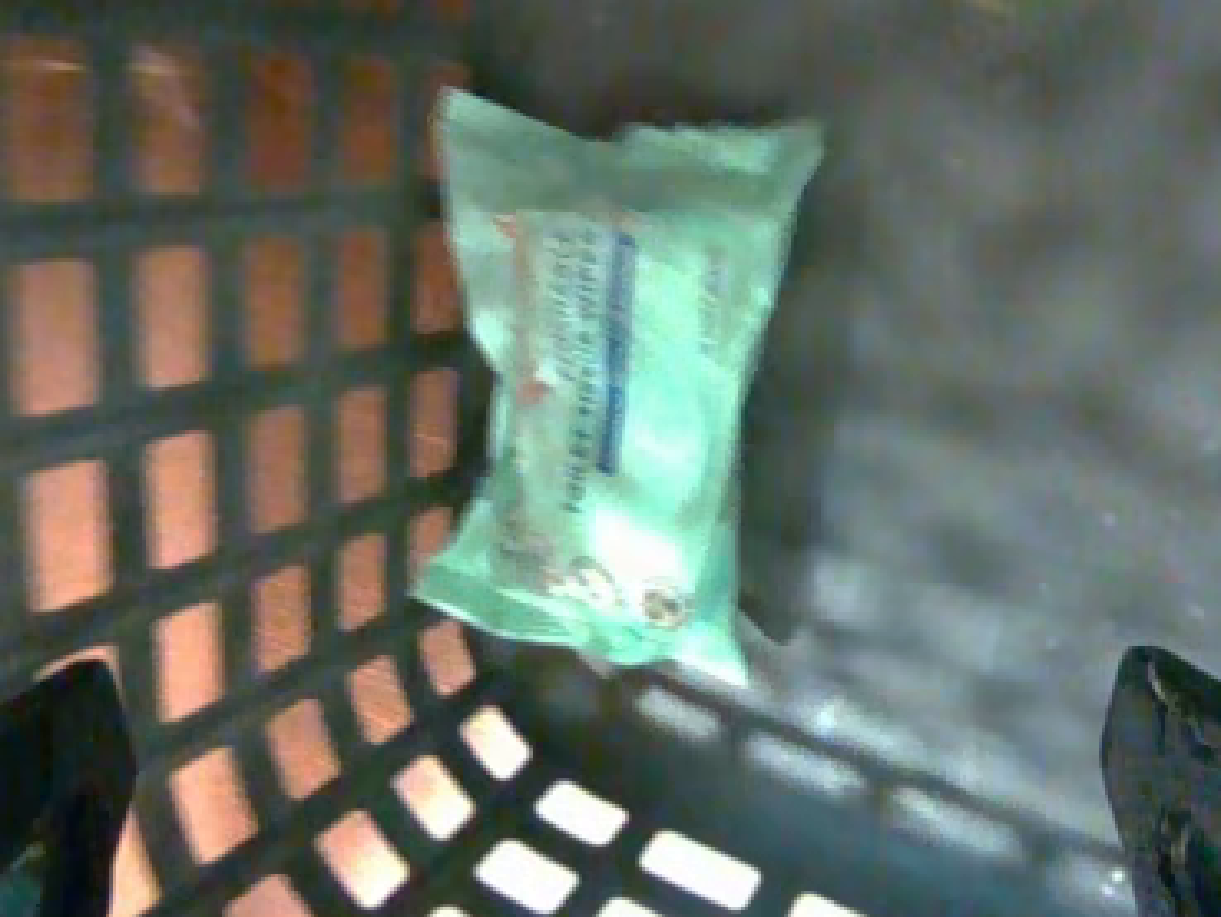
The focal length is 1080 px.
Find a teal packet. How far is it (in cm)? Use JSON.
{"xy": [617, 233], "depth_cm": 21.4}
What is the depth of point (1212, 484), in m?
0.202
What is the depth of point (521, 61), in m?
0.252
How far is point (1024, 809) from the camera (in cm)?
23.1
